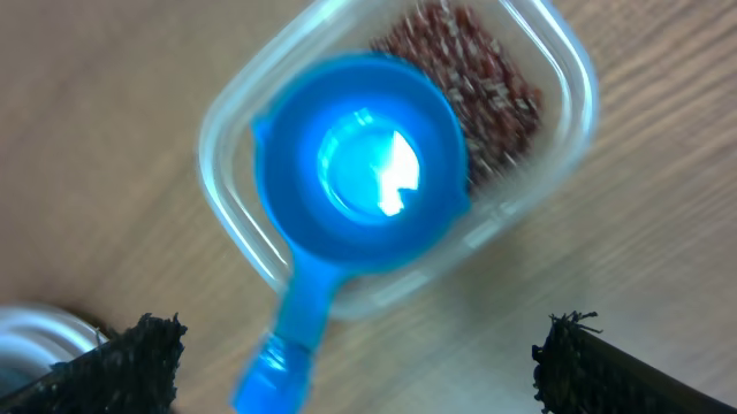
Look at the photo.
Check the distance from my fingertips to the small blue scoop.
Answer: 11.0 cm
